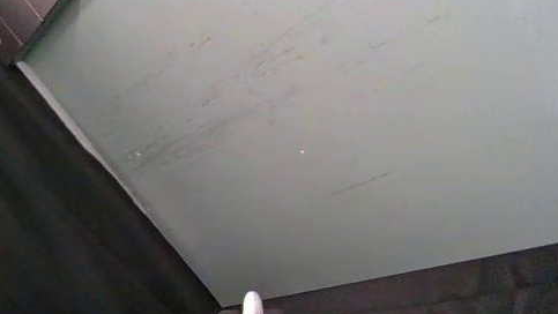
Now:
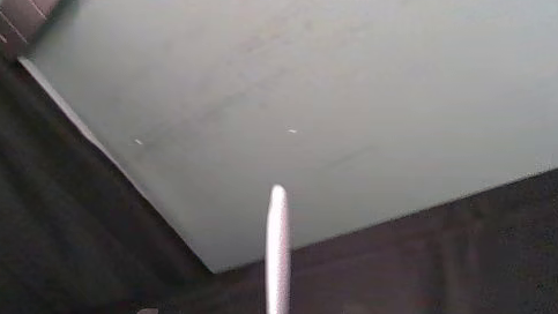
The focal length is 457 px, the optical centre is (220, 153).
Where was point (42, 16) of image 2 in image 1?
[39, 18]
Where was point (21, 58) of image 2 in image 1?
[17, 61]
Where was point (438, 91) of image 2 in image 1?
[465, 117]
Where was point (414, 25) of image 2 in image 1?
[441, 45]
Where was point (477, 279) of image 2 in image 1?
out of view
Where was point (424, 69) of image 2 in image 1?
[450, 93]
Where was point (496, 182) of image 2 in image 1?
[525, 218]
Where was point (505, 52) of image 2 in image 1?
[543, 78]
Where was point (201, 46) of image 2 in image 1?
[208, 58]
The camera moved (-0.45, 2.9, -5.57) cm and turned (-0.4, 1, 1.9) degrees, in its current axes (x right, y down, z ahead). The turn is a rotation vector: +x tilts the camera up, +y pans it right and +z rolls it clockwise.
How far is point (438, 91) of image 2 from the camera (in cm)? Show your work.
Same point in image 1: (465, 117)
Lens distortion: small
Without the rotation = (465, 117) rotated by (0.4, -1, -1.9) degrees = (454, 106)
Disparity in x = 454 - 438 = 16 px
Pixels from centre = 454 - 220 = 234 px
Depth = (focal length * move right - pixels from centre * move ahead) / disparity = (457 * (-0.45) - 234 * (-5.57)) / 16 = (-205.65 - (-1303.38)) / 16 = 1097.73 / 16 = 68.6 cm
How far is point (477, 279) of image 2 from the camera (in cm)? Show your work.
Same point in image 1: out of view, so can't triangulate
Estimated depth ≈ 32.9 cm
